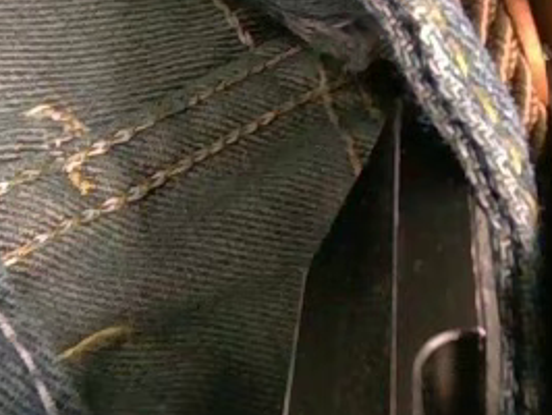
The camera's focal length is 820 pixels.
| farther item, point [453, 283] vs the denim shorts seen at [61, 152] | denim shorts seen at [61, 152] |
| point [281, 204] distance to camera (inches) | 4.1 |
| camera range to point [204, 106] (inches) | 4.2 |
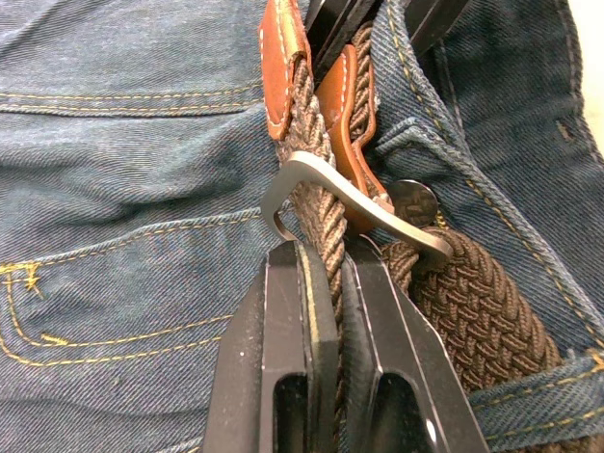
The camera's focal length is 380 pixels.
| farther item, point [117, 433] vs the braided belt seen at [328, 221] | point [117, 433] |
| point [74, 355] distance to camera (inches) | 4.2 |
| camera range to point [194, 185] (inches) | 4.7 |
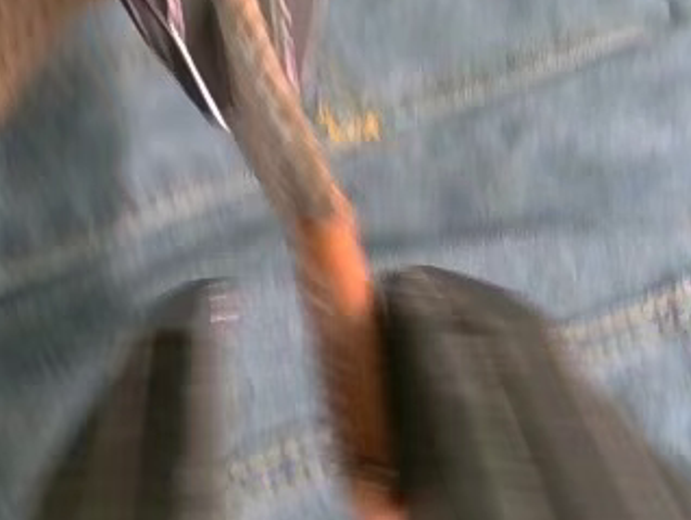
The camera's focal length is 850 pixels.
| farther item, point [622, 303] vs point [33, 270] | point [622, 303] |
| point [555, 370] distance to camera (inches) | 3.0 |
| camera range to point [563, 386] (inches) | 2.9 |
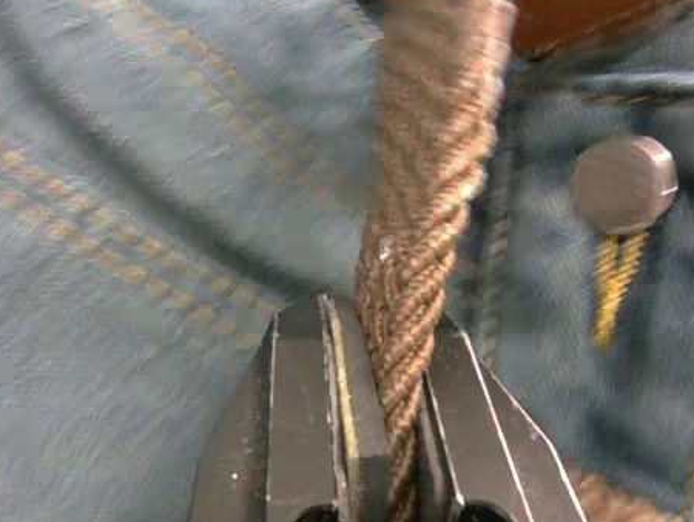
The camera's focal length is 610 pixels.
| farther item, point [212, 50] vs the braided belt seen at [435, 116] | point [212, 50] |
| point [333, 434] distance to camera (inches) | 2.4 |
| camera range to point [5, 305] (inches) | 3.5 |
